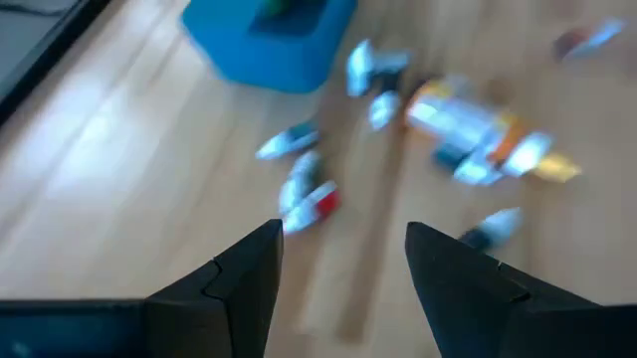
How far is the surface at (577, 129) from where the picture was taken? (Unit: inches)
10.0
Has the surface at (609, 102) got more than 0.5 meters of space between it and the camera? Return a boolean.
False
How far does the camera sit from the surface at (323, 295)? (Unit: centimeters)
22.3
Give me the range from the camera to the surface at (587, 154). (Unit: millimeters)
243
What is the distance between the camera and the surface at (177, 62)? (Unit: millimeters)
352
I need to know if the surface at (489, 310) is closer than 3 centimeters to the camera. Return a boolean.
False
